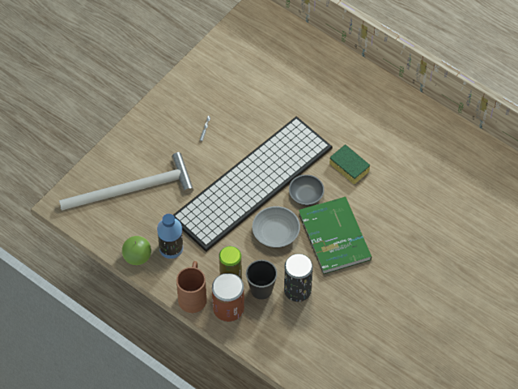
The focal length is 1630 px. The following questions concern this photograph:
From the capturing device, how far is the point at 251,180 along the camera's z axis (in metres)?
4.048

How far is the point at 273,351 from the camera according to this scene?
3.816 meters

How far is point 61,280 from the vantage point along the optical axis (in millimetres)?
4796

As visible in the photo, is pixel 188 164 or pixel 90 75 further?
pixel 90 75

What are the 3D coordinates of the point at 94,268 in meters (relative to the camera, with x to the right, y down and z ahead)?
(-0.486, 0.218, 4.817)

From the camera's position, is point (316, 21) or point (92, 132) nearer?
point (316, 21)

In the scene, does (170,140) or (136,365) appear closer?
(136,365)

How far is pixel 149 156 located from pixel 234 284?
0.492 m

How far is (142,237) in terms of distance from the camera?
154.21 inches

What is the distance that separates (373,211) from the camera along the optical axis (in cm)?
401.8

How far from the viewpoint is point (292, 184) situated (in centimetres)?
404.0

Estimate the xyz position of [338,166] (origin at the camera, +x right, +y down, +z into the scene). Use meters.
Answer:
(0.198, -0.069, 4.061)

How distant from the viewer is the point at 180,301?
3853 millimetres

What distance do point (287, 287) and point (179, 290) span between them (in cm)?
25.6

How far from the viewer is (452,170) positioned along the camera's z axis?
160.69 inches

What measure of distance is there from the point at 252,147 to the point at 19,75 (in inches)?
52.45

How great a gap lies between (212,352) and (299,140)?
84.3 centimetres
